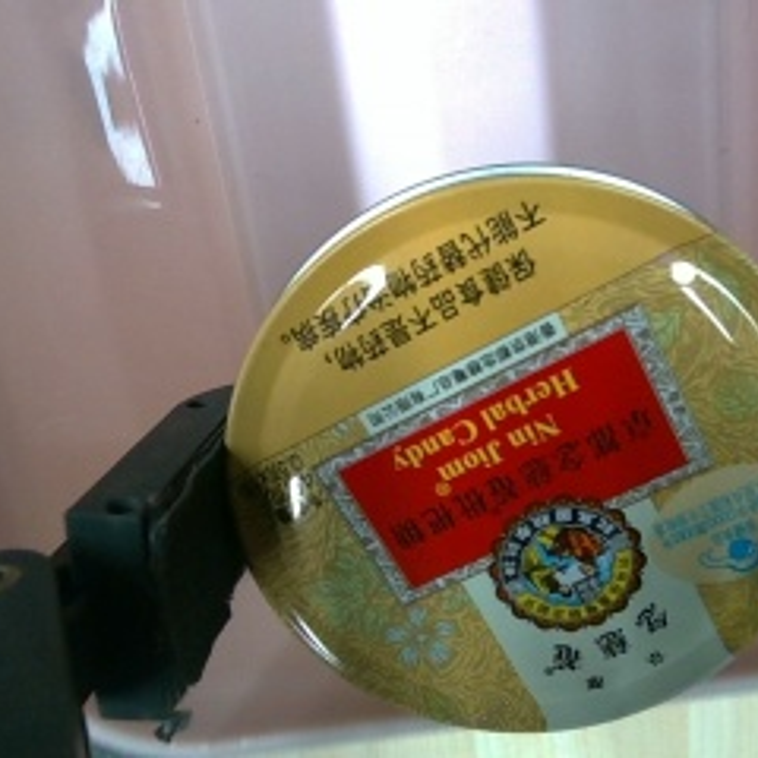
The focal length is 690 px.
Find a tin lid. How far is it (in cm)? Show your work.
Position in the image: (529, 434)
Edges: (338, 671), (718, 236)
Size in pixels = sqrt((718 - 338)**2 + (671 - 236)**2) = 578 px
Physical size ~ 6.0 cm
Depth = focal length * physical size / size in pixels = 690 * 6.0 / 578 = 7.2 cm
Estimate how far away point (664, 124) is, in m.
0.194
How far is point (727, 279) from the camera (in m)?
0.063
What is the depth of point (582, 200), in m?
0.061
